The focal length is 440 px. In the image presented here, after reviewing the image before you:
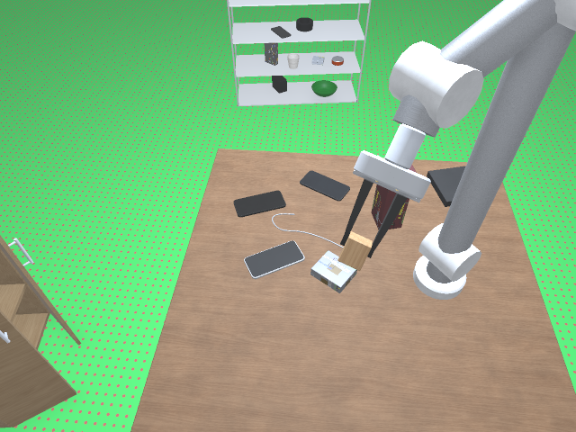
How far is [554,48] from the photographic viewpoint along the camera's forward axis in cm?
62.2

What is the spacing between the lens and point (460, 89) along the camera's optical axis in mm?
622

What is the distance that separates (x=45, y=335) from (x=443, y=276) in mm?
1816

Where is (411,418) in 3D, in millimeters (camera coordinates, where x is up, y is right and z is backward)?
(-401, 246, -880)

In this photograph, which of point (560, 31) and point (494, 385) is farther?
point (494, 385)

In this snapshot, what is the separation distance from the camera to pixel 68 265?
7.509 ft

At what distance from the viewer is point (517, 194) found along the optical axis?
2626mm

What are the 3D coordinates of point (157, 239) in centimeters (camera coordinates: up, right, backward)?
(-12.9, -70.4, -240.1)

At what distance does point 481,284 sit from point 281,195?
1.904ft

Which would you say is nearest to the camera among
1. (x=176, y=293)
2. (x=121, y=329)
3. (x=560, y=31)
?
(x=560, y=31)

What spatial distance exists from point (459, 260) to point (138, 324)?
1.58 m

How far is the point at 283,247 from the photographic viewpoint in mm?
1162

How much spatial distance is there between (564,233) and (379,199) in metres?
1.79

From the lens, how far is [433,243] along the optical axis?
1.00 meters

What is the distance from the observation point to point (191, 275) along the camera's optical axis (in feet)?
3.65

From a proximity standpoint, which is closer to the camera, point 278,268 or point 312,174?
point 278,268

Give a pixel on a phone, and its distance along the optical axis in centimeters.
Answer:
(325, 185), 131.8 centimeters

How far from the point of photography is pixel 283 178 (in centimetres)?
135.2

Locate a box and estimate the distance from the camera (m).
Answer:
(333, 272), 1.084 m
